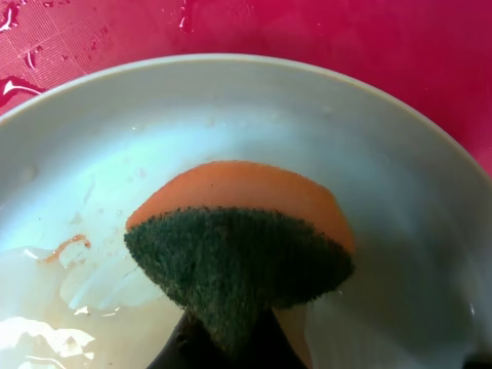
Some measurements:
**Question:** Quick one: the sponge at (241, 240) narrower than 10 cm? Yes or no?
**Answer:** yes

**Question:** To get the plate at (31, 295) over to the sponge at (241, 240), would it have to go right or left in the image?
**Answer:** right

